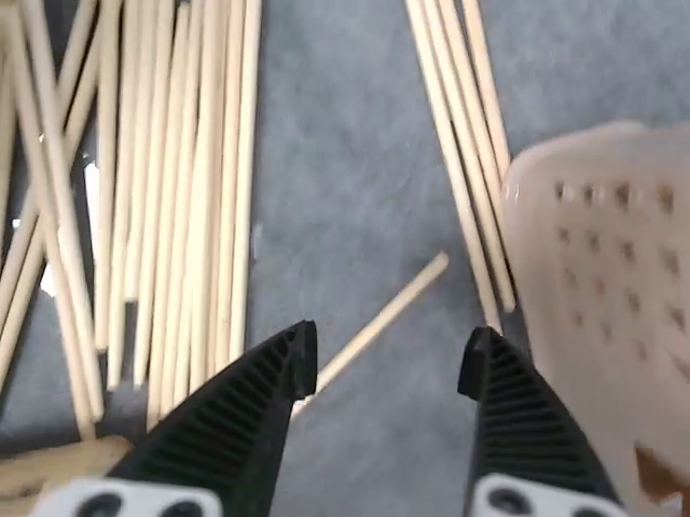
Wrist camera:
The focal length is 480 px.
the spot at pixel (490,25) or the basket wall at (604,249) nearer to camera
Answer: basket wall at (604,249)
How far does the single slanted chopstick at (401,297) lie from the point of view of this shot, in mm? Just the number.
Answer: 214
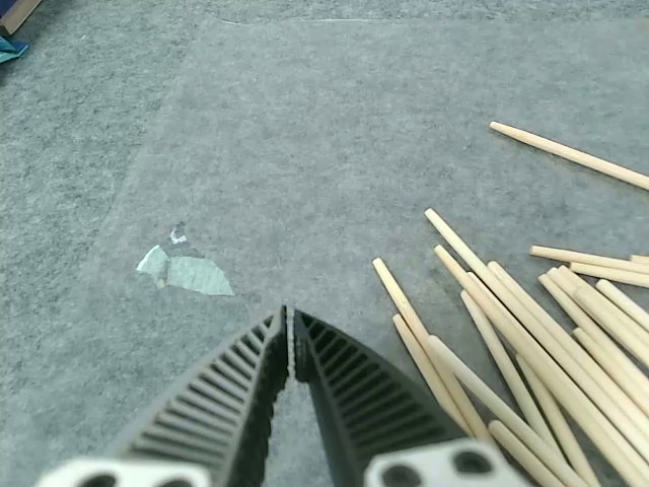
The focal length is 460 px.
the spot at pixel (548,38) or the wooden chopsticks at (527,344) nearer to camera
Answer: wooden chopsticks at (527,344)
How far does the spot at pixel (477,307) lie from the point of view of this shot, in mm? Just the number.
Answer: 202
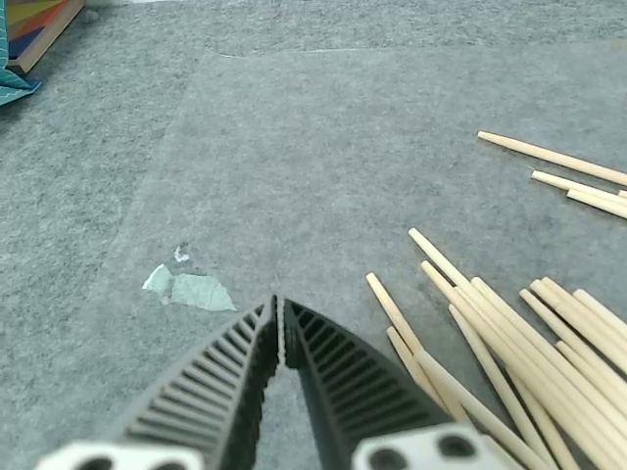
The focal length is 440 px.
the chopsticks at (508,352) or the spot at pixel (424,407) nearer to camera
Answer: spot at pixel (424,407)
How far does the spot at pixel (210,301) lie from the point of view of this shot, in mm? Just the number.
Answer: 230
